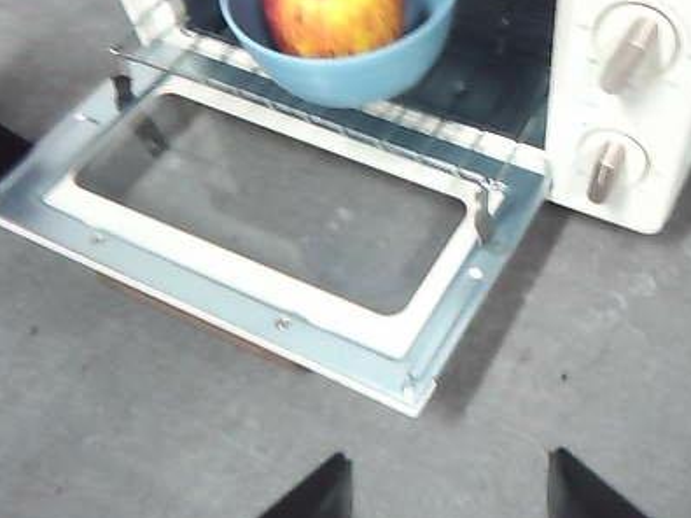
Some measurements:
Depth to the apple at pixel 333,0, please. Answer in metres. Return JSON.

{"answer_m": 0.387}

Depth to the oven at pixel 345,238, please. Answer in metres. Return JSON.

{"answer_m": 0.485}

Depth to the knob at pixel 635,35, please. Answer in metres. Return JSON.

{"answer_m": 0.324}

